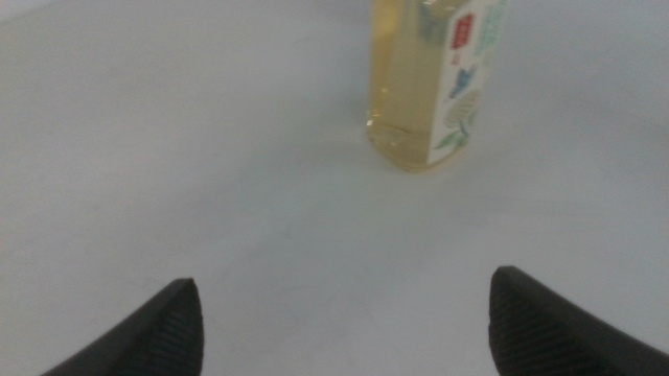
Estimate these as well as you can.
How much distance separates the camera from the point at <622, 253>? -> Around 10.7 in
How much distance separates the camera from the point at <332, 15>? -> Around 17.9 in
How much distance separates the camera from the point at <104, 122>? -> Around 14.5 in
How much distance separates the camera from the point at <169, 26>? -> Around 18.1 in
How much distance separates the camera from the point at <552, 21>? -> Around 16.6 in
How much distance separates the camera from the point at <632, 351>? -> Around 3.1 in
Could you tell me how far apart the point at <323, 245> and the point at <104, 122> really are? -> Around 8.3 in
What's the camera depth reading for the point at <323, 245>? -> Around 11.2 in
